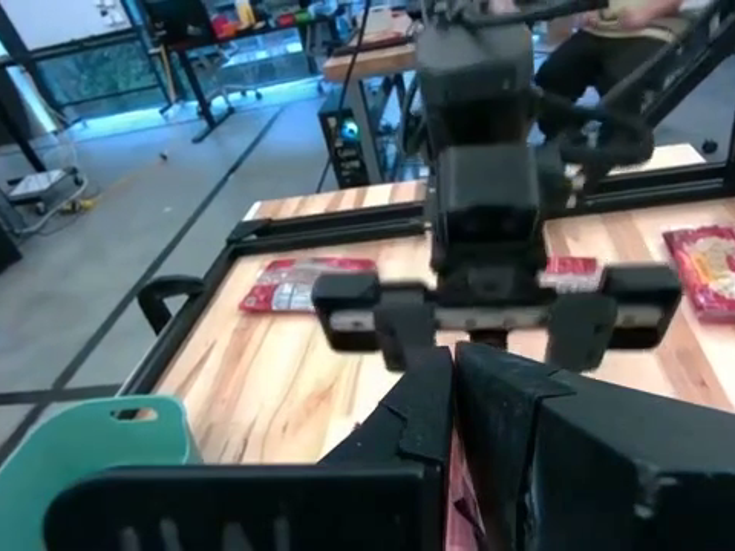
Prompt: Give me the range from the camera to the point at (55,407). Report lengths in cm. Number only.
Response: 177.0

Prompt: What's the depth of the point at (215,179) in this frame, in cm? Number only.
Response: 321.0

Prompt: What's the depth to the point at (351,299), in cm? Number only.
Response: 25.4

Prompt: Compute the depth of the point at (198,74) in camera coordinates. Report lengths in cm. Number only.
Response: 396.5

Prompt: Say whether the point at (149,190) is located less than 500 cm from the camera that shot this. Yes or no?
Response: Yes

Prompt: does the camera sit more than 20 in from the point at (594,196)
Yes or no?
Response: Yes

